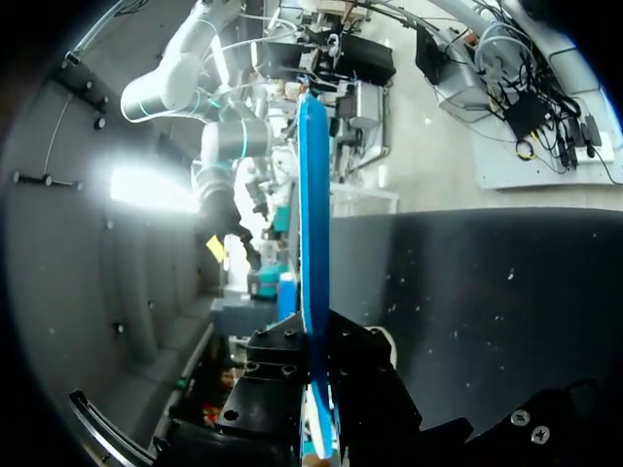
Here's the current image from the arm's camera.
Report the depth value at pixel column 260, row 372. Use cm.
6.8 cm

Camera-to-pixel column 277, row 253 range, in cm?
585.5 cm

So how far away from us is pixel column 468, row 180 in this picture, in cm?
78.5 cm

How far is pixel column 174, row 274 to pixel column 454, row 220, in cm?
488.1 cm

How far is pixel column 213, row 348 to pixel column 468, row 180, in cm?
588.0 cm

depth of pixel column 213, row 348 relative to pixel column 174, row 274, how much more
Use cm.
64.9 cm

